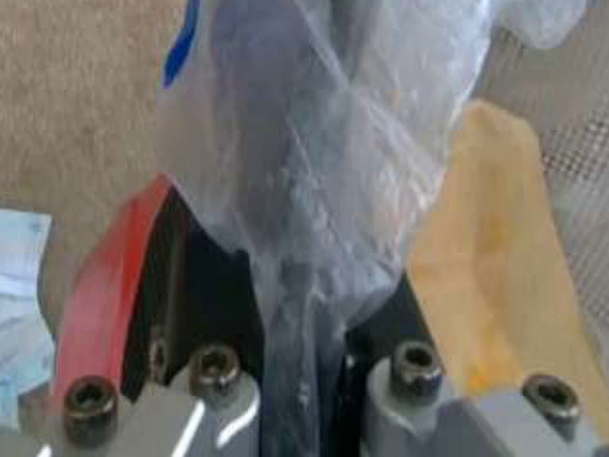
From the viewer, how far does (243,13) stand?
0.10m

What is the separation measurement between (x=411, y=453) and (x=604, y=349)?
16.7 cm

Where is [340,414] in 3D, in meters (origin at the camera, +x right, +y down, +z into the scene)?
(0.005, 0.022, 0.101)

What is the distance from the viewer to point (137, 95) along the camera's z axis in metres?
0.44

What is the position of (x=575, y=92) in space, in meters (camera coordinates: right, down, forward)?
(0.087, -0.034, 0.219)

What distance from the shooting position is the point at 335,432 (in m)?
0.10

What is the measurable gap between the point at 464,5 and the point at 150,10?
39.0 cm

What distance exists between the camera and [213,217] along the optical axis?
11.0 centimetres

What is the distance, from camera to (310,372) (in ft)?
0.33

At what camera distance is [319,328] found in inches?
3.93

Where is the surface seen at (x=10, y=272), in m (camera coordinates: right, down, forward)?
(-0.188, 0.021, 0.378)

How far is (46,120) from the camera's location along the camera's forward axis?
409mm

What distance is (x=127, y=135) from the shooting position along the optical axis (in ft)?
1.42

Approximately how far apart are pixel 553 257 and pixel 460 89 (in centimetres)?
15.3

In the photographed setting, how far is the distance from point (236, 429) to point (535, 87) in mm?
170

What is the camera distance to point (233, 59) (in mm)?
104
